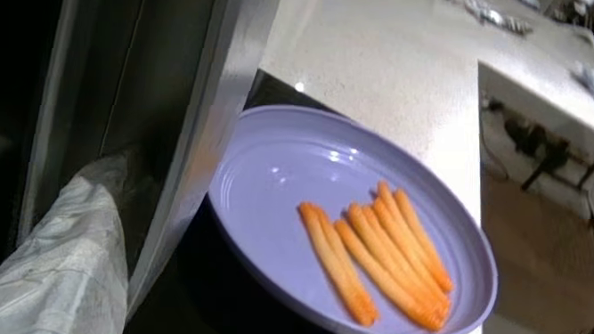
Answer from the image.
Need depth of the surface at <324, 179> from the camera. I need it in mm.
403 mm.
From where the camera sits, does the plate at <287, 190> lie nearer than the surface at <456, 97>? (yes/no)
Yes.
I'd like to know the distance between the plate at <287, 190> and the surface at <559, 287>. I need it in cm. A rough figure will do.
180 cm.
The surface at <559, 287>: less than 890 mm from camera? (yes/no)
No.
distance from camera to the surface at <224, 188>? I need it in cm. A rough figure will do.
34 cm.
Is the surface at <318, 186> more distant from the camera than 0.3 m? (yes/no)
Yes.
